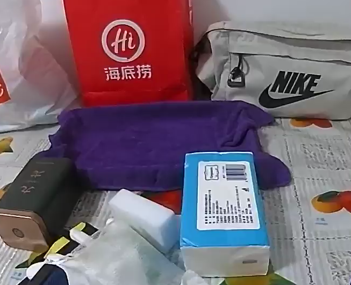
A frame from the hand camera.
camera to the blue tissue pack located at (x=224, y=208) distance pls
34.4 cm
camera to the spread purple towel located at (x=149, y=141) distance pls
57.8 cm
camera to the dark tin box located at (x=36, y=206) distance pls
36.9 cm
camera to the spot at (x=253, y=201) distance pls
35.0 cm
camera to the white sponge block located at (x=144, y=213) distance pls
36.3 cm
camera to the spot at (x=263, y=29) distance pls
57.5 cm
